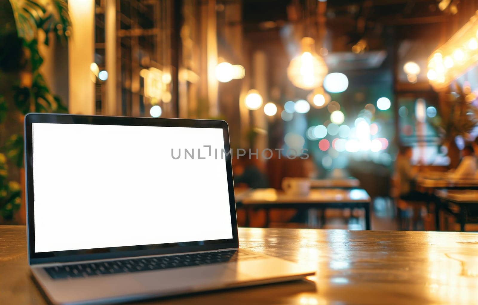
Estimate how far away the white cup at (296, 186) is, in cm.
315.6
